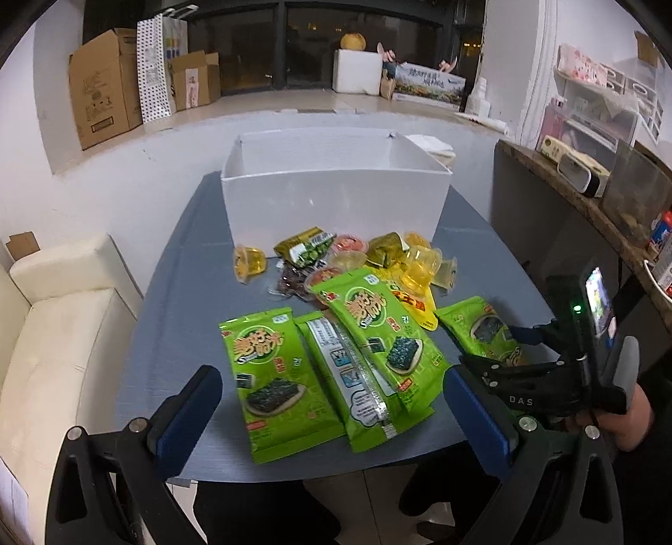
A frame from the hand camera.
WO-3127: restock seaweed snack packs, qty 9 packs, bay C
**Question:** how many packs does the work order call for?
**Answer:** It calls for 9 packs.

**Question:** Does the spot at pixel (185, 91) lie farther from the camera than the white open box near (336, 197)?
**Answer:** Yes.

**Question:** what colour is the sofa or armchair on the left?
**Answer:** It's cream-white.

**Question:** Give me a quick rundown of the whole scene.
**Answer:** A table holds an open box with a pile of packaged snacks and small cups in front of it. Behind it is a curved ledge with boxes and other items under dark windows, with a seat on the left and a cluttered counter on the right. Black gripper jaws show at the bottom, and a hand is holding a device at the right.

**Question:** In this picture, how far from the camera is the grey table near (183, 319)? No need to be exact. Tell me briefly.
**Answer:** Around 269 mm.

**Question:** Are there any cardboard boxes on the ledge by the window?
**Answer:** Yes, there are cardboard boxes on the left part of the ledge.

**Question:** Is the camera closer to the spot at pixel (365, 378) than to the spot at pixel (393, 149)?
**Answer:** Yes.

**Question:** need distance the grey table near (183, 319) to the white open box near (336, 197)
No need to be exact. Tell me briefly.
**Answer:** Approximately 227 mm.

